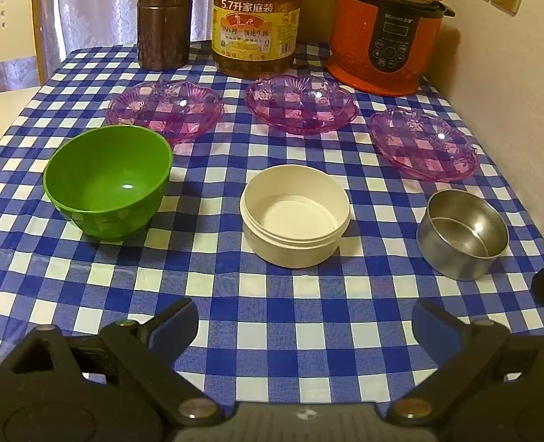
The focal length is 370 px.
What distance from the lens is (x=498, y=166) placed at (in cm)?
55.3

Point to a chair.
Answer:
[4, 25]

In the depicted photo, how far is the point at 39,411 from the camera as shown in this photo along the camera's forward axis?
0.174 feet

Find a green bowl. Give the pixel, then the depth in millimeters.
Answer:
(106, 179), 408 millimeters

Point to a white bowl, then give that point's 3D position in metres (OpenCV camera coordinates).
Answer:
(294, 213), at (0.026, -0.008, 0.419)

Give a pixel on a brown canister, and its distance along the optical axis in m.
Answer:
(165,20), 0.612 m

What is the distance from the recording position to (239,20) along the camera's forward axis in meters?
0.575

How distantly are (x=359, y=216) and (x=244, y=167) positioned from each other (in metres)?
0.166

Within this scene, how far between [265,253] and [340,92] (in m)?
0.360

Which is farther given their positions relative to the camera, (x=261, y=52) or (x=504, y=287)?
(x=261, y=52)

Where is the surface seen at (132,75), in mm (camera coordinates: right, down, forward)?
(-286, -290, 659)

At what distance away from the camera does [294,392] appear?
283 millimetres

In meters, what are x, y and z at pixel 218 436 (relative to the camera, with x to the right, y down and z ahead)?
(-0.010, 0.036, 0.054)

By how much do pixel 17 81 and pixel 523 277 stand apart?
7.191 ft

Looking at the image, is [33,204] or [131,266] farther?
[33,204]

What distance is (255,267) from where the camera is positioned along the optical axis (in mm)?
375

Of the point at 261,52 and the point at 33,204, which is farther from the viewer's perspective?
the point at 261,52

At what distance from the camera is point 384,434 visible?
52 mm

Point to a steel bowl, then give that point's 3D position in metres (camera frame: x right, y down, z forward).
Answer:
(463, 235), at (0.243, 0.019, 0.422)

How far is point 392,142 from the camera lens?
0.560m

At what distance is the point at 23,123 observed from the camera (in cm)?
51.9

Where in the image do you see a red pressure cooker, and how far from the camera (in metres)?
(387, 20), 0.545 metres

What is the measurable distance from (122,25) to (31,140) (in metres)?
1.274
